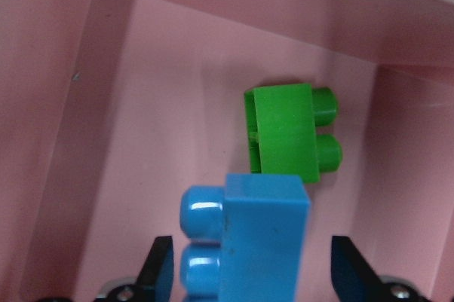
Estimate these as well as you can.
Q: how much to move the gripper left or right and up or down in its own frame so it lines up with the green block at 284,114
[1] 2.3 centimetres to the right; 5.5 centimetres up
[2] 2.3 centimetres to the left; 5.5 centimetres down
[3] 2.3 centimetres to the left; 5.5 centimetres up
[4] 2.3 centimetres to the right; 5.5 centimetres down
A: 1
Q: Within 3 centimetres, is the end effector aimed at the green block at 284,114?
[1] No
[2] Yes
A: 1
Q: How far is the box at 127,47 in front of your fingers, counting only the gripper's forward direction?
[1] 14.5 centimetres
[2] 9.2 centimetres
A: 2
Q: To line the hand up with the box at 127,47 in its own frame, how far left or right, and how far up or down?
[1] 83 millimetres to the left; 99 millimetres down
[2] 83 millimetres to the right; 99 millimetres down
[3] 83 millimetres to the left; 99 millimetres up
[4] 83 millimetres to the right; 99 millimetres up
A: 3
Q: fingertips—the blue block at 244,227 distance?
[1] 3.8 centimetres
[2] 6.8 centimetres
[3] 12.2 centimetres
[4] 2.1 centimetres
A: 4
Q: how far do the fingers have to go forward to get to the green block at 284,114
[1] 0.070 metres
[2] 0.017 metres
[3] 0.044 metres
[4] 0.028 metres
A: 1
